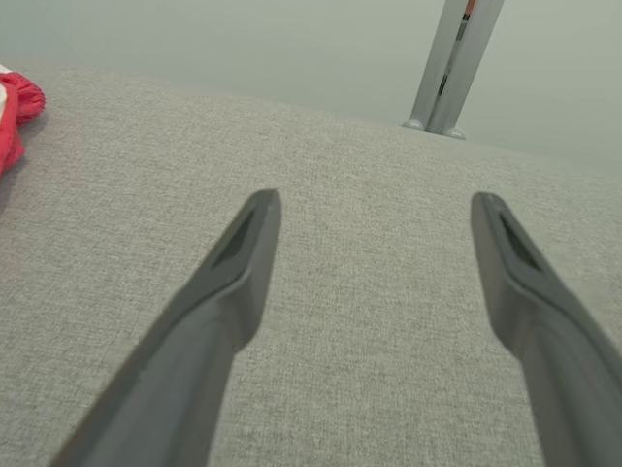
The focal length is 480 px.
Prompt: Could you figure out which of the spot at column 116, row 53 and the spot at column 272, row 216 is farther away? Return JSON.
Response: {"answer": "spot at column 116, row 53"}

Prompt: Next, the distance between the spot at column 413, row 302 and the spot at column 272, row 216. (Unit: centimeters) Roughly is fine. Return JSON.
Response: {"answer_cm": 16}

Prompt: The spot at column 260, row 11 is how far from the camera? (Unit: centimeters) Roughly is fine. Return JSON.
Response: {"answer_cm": 64}

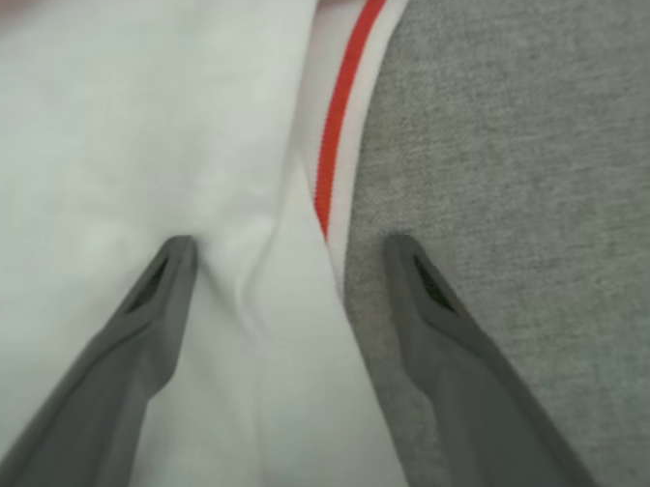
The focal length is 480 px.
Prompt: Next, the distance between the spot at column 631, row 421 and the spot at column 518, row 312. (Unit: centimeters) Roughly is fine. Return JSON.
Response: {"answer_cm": 3}

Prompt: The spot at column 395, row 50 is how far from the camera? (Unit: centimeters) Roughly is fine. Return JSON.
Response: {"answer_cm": 10}

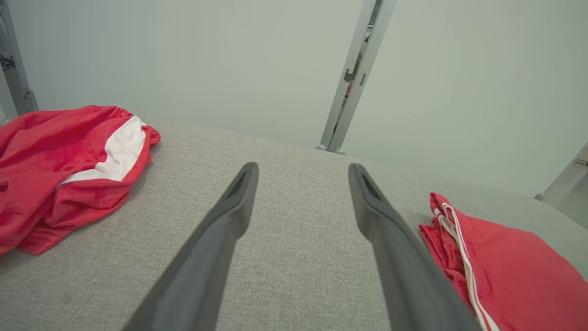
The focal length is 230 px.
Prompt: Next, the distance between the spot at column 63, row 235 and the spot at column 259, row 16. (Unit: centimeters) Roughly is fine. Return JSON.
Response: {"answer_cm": 62}

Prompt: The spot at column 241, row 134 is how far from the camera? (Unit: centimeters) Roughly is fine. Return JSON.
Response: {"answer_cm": 45}

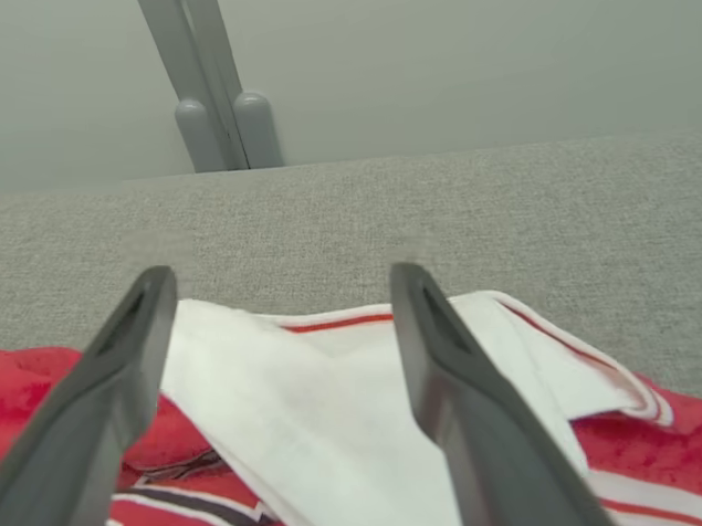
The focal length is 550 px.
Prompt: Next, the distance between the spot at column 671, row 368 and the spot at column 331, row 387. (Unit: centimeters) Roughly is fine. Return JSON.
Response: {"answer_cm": 13}

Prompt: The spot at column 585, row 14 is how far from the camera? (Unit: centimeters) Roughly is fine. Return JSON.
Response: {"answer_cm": 52}

